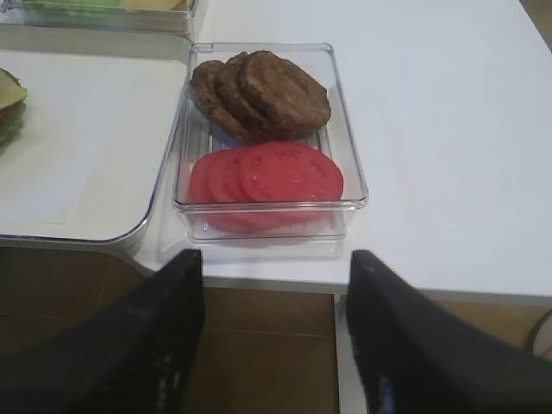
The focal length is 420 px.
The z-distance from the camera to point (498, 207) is 35.0 centimetres.
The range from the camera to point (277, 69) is 37.4 centimetres.
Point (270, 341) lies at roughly 106.7 centimetres from the camera.
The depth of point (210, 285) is 30.9 centimetres.
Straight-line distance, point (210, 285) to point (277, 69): 19.6 centimetres.
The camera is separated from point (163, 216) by 32.7 centimetres.
